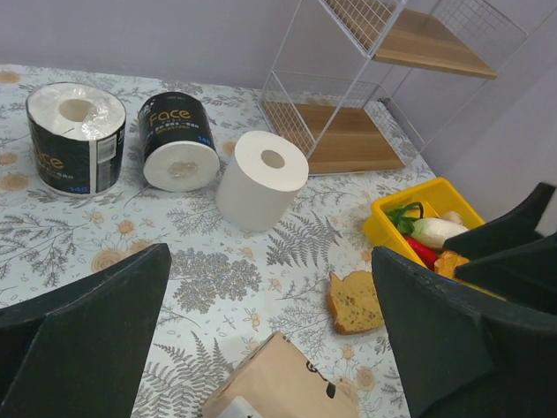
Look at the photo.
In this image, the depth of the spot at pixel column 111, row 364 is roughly 0.097 meters.
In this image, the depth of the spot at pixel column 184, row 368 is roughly 0.372 meters.
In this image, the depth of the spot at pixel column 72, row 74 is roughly 0.563 meters.
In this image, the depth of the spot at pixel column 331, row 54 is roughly 0.776 meters.
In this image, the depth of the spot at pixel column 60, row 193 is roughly 0.430 meters.
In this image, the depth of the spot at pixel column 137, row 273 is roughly 0.114 meters.
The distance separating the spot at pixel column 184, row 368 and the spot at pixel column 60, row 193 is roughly 0.266 meters.
